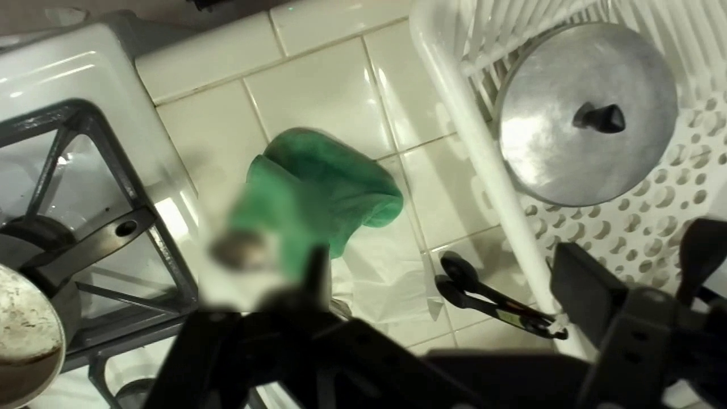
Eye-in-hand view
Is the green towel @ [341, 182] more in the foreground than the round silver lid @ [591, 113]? Nope.
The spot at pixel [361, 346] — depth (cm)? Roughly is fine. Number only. 9
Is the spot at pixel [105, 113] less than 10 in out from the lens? Nope.
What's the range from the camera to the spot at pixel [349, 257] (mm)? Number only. 435
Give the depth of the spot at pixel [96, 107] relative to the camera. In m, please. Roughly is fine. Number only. 0.37
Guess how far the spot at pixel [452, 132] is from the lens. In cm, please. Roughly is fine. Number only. 41
